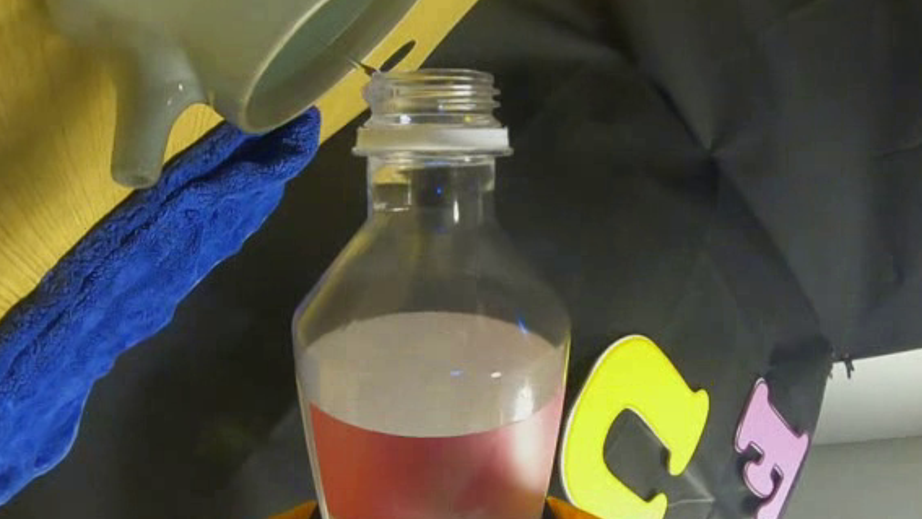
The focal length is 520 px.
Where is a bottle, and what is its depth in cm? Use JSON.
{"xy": [428, 319], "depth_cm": 8.9}
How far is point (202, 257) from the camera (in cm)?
32.7
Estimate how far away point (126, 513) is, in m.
0.380
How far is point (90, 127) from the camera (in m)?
0.157
